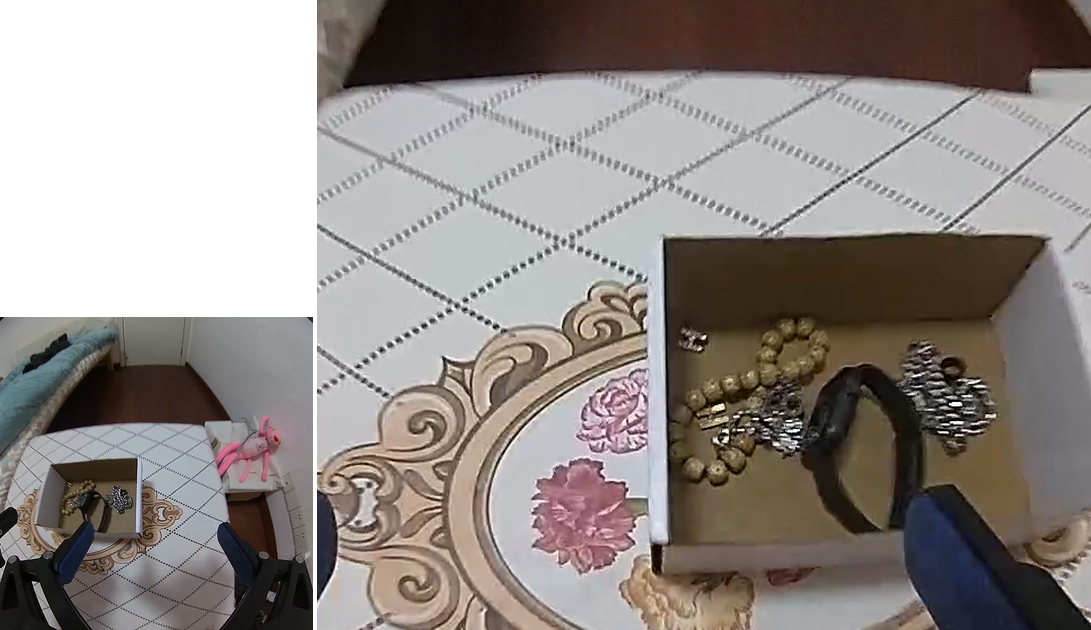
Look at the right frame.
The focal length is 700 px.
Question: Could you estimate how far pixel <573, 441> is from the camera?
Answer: approx. 11.6 in

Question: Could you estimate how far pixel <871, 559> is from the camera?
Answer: approx. 10.4 in

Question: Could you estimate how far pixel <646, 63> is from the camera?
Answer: approx. 41.3 in

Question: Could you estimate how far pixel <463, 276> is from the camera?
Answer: approx. 13.0 in

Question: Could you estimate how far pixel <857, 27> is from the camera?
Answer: approx. 44.4 in

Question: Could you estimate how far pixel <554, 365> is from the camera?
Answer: approx. 12.2 in

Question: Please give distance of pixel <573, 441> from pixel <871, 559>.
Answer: approx. 5.4 in

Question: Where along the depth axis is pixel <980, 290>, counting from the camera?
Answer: approx. 12.2 in

